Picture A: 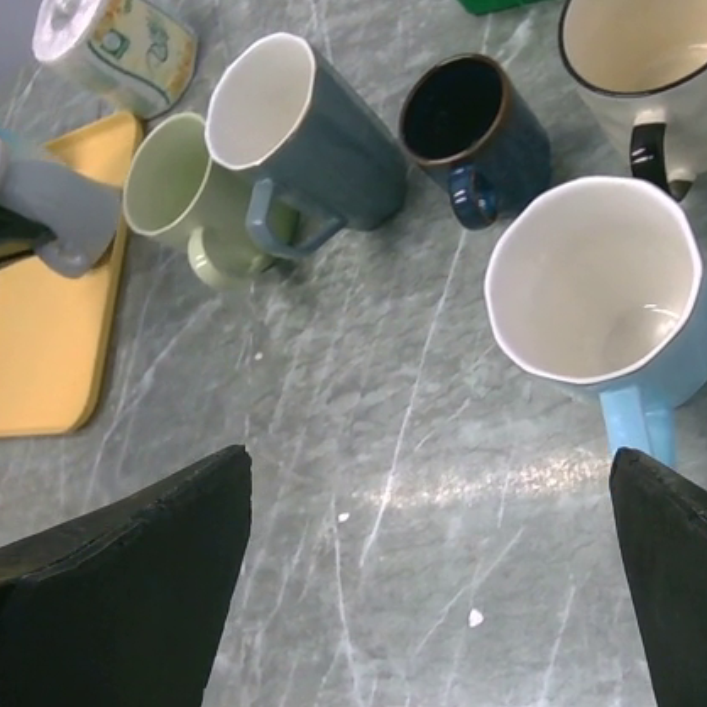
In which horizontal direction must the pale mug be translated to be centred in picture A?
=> Left.
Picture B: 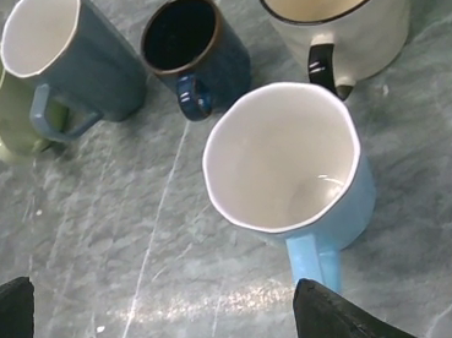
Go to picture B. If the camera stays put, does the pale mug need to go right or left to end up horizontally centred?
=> Left.
